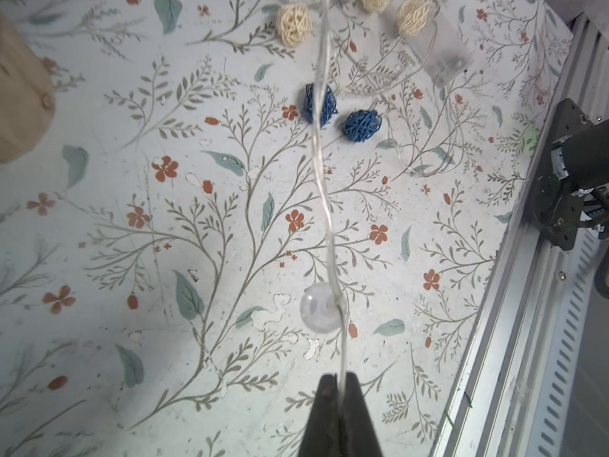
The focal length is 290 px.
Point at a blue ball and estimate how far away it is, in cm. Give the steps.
Pixel: (363, 121)
Endpoints: (348, 137), (375, 110)
Apparent size = √((375 - 348)² + (137 - 110)²) = 38 px
True size ≈ 3.0 cm
Depth = focal length × true size / apparent size = 290 × 3.0 / 38 = 22.9 cm
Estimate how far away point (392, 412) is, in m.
0.218
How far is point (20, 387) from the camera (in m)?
0.151
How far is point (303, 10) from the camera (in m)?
0.246
